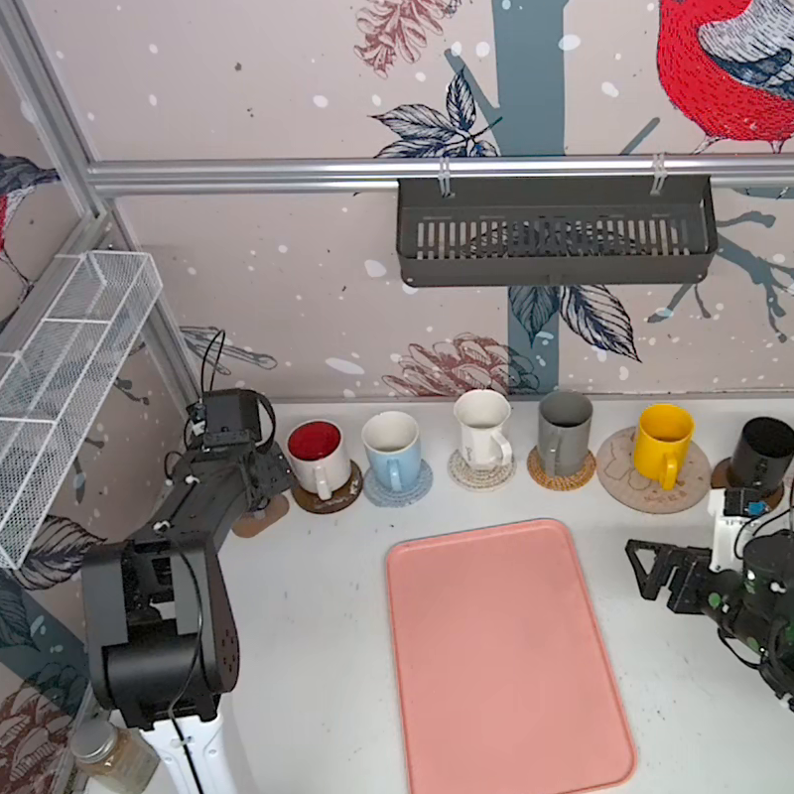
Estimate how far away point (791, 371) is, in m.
1.23
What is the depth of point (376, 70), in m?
0.88
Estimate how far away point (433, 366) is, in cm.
123.0
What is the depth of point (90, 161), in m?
0.93
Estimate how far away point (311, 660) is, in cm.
93.0
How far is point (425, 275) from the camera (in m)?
0.94
